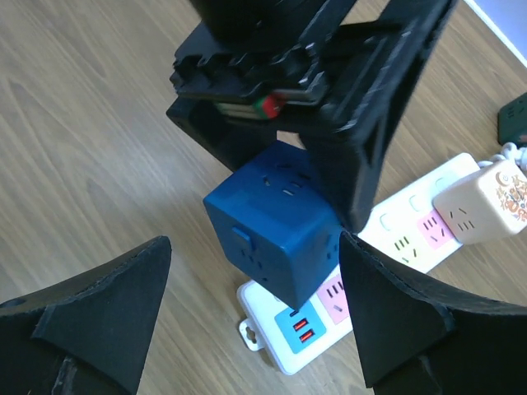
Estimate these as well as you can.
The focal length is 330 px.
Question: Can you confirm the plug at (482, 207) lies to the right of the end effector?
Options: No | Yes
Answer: Yes

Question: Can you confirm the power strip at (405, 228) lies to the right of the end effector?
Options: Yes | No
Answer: Yes

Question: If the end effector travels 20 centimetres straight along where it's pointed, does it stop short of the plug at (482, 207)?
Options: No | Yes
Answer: No

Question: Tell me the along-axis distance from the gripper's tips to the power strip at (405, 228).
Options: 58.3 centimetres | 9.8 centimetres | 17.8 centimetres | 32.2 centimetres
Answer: 9.8 centimetres

